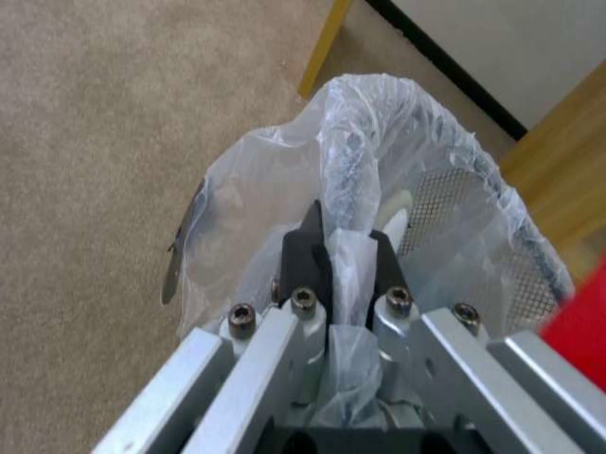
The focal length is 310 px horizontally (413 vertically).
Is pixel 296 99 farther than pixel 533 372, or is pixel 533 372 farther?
pixel 296 99

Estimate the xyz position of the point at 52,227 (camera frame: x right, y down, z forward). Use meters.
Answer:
(-0.309, 0.000, 0.369)

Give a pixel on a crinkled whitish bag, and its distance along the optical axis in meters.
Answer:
(353,164), 0.114 meters

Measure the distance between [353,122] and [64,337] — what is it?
37.4 centimetres

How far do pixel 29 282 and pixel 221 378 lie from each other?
38.4 cm

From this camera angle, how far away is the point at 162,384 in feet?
0.225

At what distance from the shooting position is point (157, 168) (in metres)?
0.464

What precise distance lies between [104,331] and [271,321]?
35.6 centimetres

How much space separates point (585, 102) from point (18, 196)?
4.071 ft

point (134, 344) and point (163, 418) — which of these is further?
point (134, 344)

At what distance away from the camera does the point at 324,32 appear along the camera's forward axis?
0.625 metres

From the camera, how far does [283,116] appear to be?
641 millimetres

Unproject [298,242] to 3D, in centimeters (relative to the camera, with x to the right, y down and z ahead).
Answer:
(-0.2, 0.4, 11.6)

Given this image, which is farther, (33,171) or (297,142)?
(33,171)

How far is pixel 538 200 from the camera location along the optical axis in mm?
842

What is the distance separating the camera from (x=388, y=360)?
0.093 m

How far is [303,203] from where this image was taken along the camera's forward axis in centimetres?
15.8

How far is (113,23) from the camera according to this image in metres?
0.541
